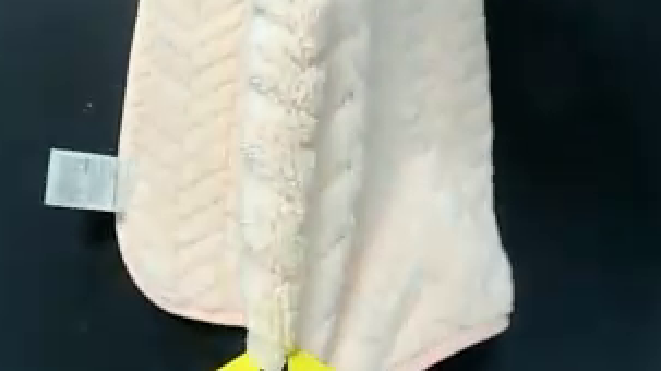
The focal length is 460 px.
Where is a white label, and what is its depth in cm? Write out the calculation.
Pixel: (79, 182)
Edge pixels: (79, 208), (85, 153)
Size in pixels = sqrt((85 - 79)^2 + (208 - 153)^2) = 55 px
Real size ≈ 3.1 cm
Distance from the camera = focal length * real size / size in pixels = 460 * 3.1 / 55 = 25.9 cm
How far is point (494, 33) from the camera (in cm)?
24.7
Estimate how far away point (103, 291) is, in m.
0.248
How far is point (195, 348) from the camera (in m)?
0.243
